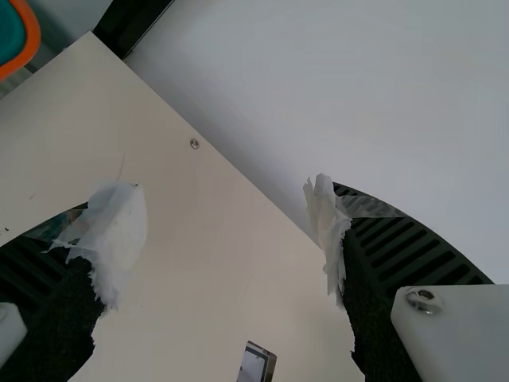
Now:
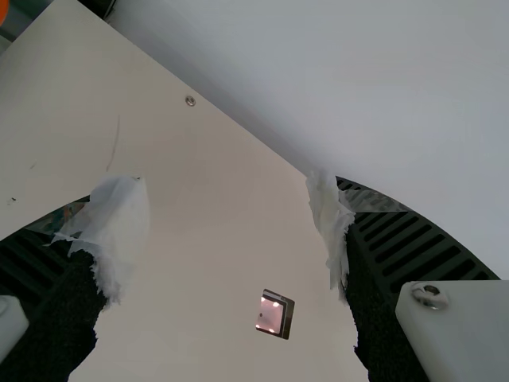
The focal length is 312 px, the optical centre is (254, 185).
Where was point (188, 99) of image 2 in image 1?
[192, 142]
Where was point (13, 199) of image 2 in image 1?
[6, 229]
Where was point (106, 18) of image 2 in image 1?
[124, 58]
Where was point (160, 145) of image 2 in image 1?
[160, 184]
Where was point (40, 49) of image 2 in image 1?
[58, 82]
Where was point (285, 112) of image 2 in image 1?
[284, 162]
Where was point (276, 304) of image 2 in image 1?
[258, 358]
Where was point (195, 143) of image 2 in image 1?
[194, 185]
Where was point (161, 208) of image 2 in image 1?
[154, 248]
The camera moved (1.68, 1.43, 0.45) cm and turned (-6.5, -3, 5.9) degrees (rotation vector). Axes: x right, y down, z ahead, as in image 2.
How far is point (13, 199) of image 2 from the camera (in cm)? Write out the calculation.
In image 1: (6, 229)
Lens distortion: small
Without the rotation = (6, 229) rotated by (6.5, 3, -5.9) degrees = (38, 215)
Disparity in x = 38 − 13 = 25 px
Pixels from centre = 38 − 254 = -216 px
Depth = (focal length × move right − pixels from centre × move ahead) ÷ disparity = (312 × 1.68 − (-216) × 0.45) ÷ 25 = (524.16 − (-97.2)) ÷ 25 = 621.36 ÷ 25 = 24.9 cm
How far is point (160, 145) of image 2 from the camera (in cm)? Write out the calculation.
In image 1: (160, 184)
Lens distortion: small
Without the rotation = (160, 184) rotated by (6.5, 3, -5.9) degrees = (176, 158)
Disparity in x = 176 − 160 = 16 px
Pixels from centre = 176 − 254 = -78 px
Depth = (focal length × move right − pixels from centre × move ahead) ÷ disparity = (312 × 1.68 − (-78) × 0.45) ÷ 16 = (524.16 − (-35.1)) ÷ 16 = 559.26 ÷ 16 = 35.0 cm
